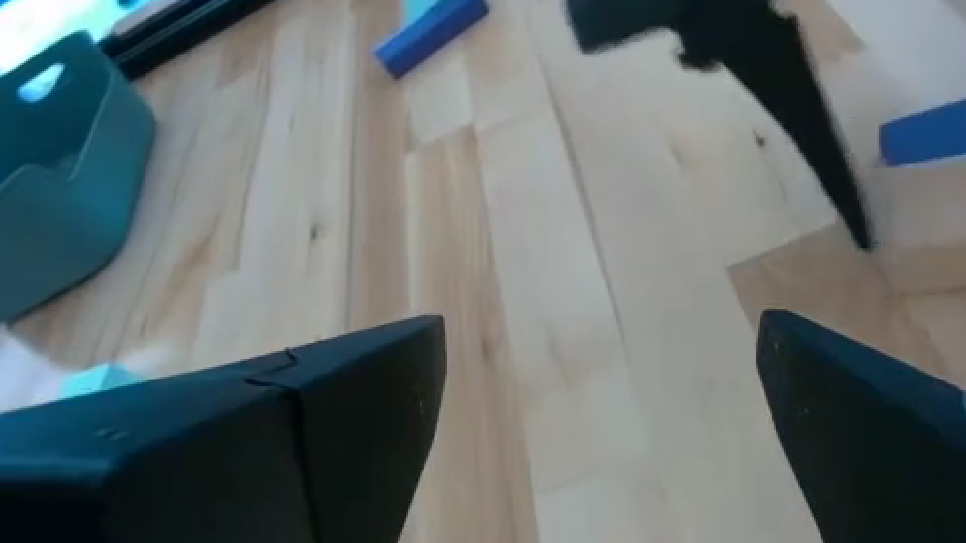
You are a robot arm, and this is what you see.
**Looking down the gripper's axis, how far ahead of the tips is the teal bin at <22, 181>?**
25.4 cm

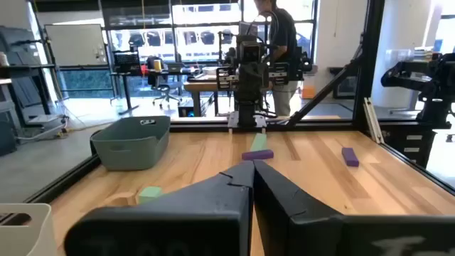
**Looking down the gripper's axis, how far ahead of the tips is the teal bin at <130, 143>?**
35.2 cm

